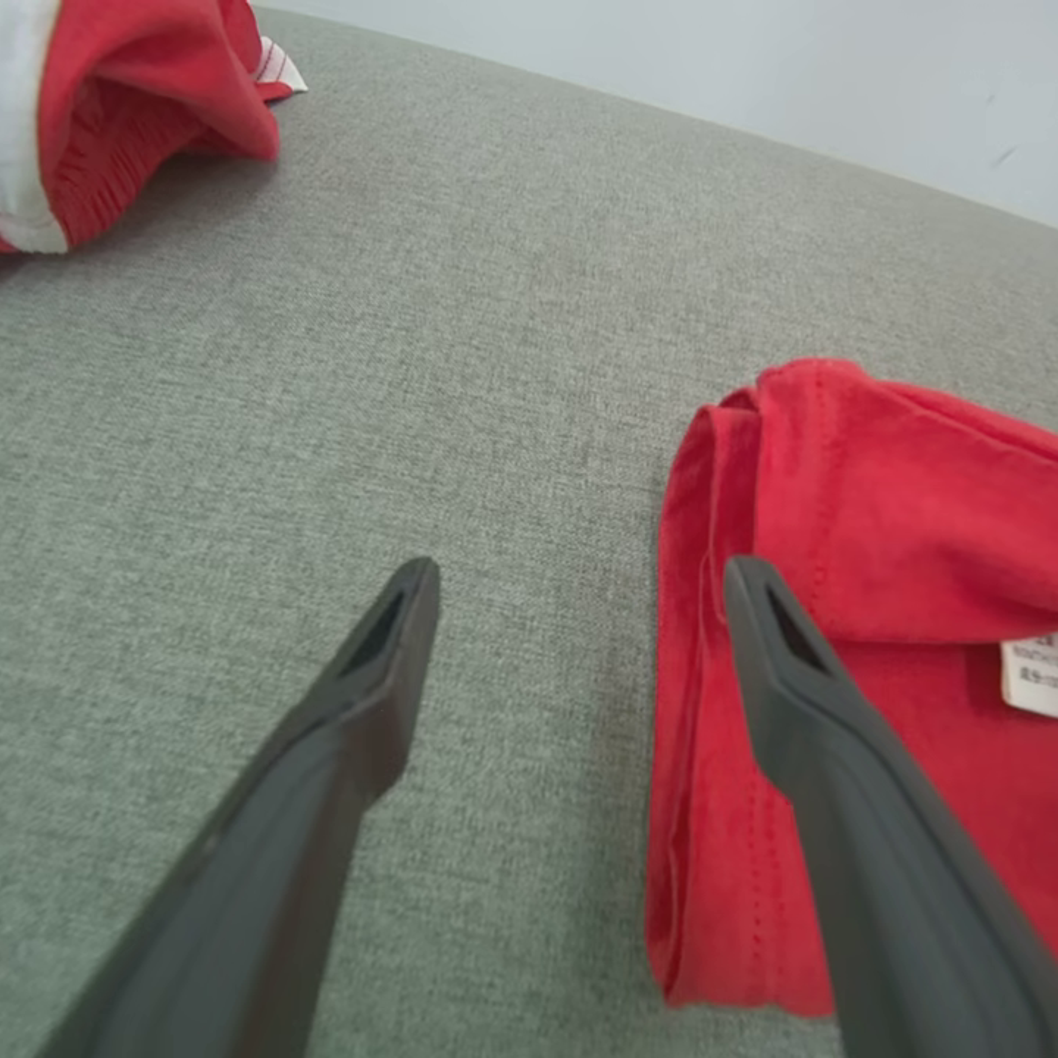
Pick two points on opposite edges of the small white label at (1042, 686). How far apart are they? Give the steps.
True size ~ 1.5 cm
Endpoints: (1042, 714), (1044, 636)
Size in the image = sqrt((1044 - 1042)**2 + (714 - 636)**2) = 78 px
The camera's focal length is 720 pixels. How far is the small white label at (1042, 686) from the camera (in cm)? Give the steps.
Distance from the camera = focal length * true size / size in the image = 720 * 1.5 / 78 = 13.8 cm
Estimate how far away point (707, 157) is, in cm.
30.0
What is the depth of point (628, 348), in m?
0.192
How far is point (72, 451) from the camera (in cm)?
14.2
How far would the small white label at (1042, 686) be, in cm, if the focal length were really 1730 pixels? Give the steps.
Distance from the camera = focal length * true size / size in the image = 1730 * 1.5 / 78 = 33.3 cm
